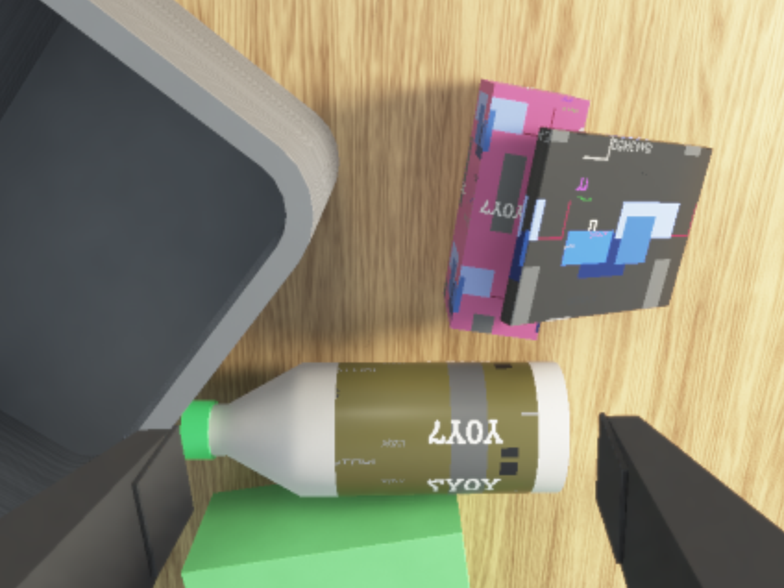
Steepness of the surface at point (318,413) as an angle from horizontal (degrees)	40
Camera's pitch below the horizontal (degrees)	72
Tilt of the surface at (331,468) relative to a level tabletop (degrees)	7
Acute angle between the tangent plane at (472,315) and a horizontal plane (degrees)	0
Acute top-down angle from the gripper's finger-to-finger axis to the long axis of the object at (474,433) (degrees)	3
